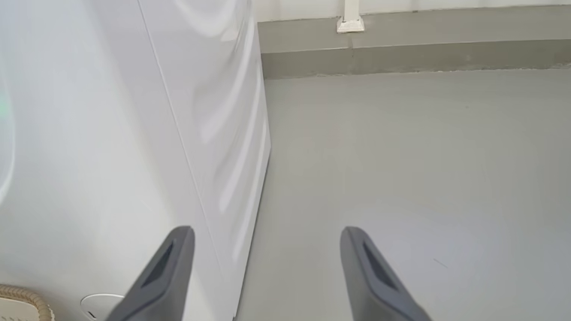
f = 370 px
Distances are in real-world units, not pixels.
the spot at (314, 116) to the spot at (436, 113) straight line ... 25.5cm
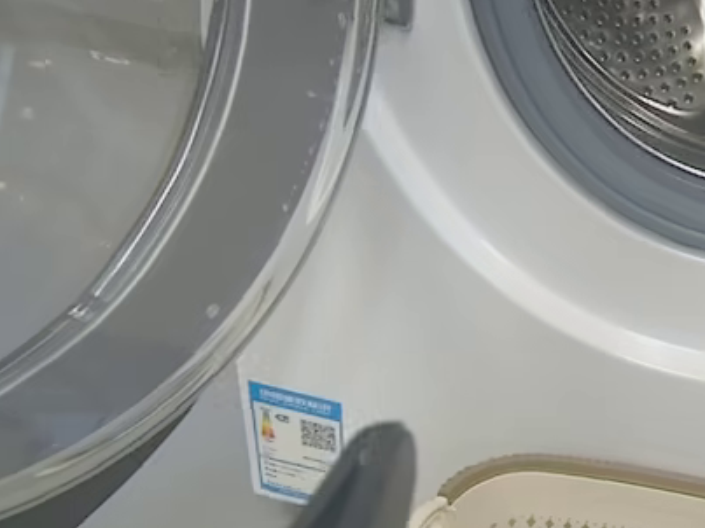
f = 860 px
the spot at (704, 373) to the spot at (539, 166) straight line ... 16.0cm
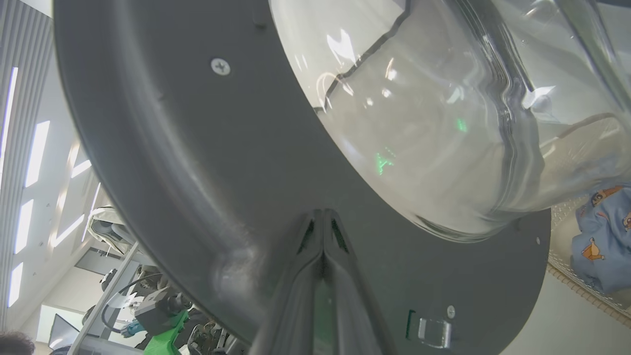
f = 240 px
the spot at (152, 309) to the spot at (583, 260) straight line ... 57.4cm
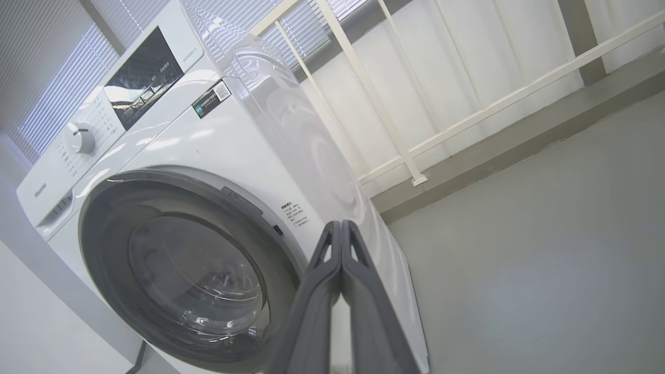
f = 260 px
the spot at (74, 184) to the spot at (528, 69) straight line ... 146.8cm
